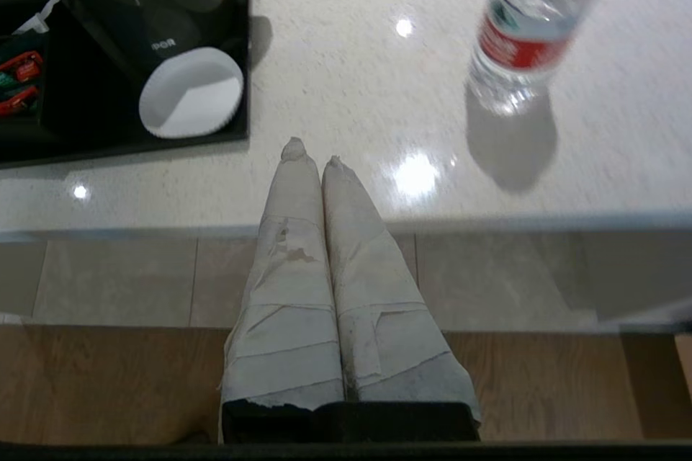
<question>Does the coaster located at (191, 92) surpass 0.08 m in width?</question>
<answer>Yes</answer>
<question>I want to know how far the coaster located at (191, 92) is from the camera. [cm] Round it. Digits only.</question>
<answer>45</answer>
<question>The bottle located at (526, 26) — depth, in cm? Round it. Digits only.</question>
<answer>29</answer>
